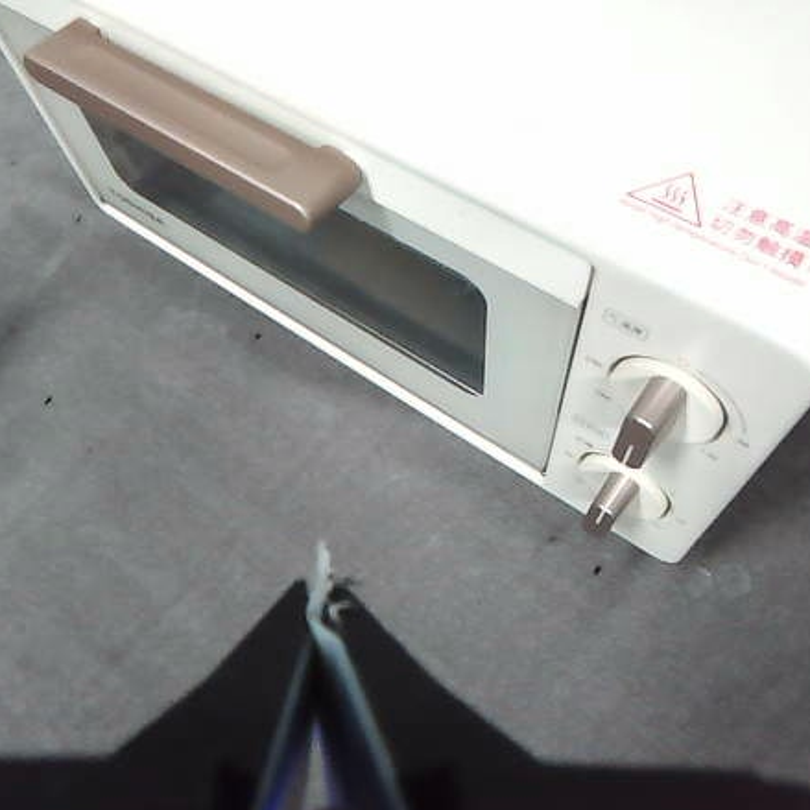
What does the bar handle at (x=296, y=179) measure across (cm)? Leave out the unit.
2.3
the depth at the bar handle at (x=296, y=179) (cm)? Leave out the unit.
25.6
